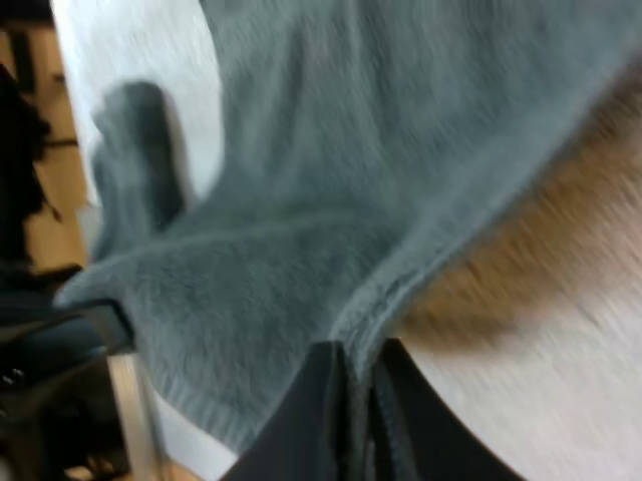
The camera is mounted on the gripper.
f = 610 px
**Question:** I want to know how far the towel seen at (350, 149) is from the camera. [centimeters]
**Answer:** 28.1 cm.

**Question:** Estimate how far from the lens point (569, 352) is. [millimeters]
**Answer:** 219 mm.

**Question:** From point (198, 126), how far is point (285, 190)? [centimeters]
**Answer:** 12.1 cm.

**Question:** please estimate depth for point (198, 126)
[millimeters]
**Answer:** 417 mm.

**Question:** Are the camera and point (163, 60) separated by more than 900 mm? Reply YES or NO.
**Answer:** NO.

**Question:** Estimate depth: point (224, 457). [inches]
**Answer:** 19.6 in.

